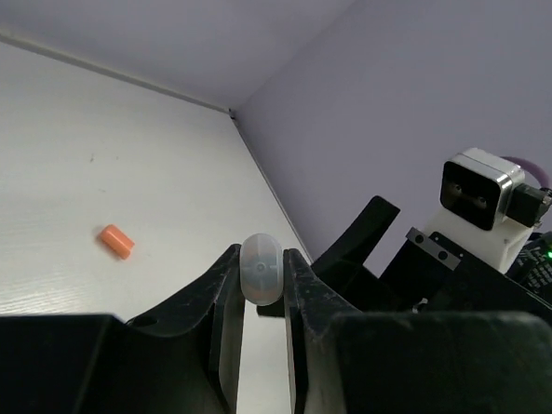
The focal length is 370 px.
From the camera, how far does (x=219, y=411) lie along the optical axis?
7.3cm

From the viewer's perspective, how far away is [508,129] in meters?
0.70

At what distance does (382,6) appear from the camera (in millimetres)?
819

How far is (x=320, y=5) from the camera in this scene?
0.82 m

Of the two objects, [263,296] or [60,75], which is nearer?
[263,296]

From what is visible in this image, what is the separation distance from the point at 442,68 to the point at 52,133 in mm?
724

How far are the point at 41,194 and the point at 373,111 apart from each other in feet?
2.22

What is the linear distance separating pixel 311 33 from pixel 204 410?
951mm

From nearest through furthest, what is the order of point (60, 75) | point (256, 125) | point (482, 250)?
point (482, 250) → point (60, 75) → point (256, 125)

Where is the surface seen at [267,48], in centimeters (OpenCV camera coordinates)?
(-2.0, -37.4, 86.5)

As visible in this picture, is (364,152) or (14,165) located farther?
(364,152)

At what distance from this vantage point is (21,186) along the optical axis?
40.4 cm

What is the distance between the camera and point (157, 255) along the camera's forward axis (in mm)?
501

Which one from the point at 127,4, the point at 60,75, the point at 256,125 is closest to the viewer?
the point at 60,75

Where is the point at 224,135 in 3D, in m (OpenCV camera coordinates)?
(-0.121, -0.169, 0.865)

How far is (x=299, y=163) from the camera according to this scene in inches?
36.65

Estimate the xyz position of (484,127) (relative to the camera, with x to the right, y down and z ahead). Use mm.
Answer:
(415, -157, 717)

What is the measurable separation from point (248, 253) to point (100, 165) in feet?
1.50

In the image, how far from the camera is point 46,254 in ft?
1.26

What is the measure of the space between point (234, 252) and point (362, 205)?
748 mm

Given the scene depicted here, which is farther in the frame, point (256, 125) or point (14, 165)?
point (256, 125)

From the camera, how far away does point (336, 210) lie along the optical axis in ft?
2.89

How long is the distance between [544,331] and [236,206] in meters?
0.71
